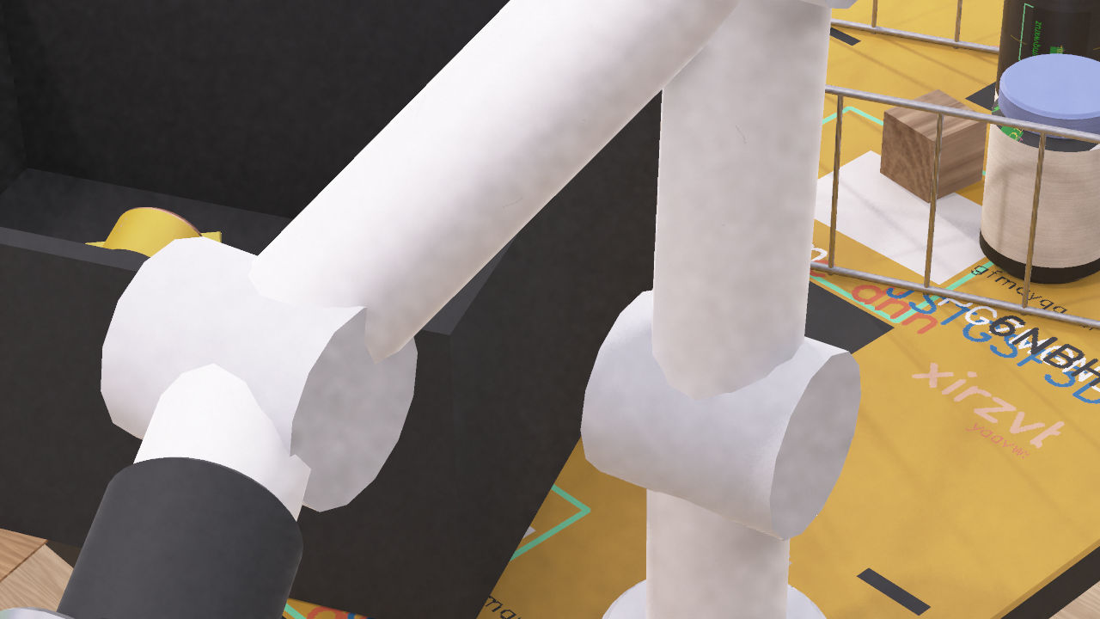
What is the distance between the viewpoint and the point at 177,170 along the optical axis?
1447 mm

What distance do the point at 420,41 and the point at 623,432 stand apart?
0.39m

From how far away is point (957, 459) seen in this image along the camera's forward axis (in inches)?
49.55

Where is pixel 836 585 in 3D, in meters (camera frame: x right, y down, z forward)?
(0.133, 0.128, 1.184)

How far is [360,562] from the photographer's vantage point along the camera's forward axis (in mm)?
1151

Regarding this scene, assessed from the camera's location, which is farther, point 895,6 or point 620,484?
point 895,6

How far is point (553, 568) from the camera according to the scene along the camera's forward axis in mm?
1197

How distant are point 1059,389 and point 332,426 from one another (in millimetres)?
517

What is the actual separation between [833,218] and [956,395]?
0.420 feet

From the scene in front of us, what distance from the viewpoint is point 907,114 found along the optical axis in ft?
4.75

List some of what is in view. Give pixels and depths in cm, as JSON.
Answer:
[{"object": "block", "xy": [918, 148], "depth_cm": 143.8}]

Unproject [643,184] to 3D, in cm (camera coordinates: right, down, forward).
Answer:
(4.7, -6.4, 129.8)

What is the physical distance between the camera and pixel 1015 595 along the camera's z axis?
3.860 ft

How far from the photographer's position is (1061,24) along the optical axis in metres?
1.46

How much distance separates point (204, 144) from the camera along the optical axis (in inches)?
56.27

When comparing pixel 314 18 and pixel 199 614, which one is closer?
pixel 199 614

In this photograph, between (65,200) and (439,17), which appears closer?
(439,17)

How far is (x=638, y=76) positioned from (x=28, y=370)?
1.270 feet
